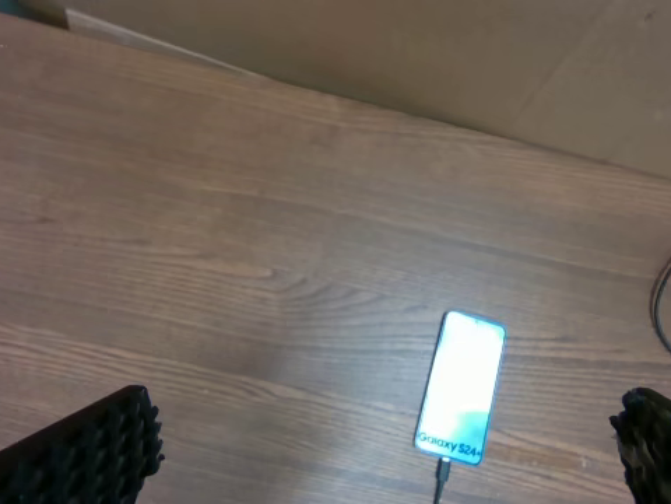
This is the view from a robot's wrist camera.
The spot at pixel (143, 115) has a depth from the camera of 0.593 meters.
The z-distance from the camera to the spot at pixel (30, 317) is 0.511 meters.
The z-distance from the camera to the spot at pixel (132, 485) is 0.093 meters.
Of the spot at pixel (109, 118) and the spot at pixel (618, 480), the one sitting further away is the spot at pixel (109, 118).
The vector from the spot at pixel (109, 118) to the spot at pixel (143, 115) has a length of 0.039 meters.
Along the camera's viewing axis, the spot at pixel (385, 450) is 0.482 meters out.
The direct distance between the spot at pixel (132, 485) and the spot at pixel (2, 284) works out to 0.532 meters.
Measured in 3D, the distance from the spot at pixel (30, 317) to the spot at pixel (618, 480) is 0.669 meters.
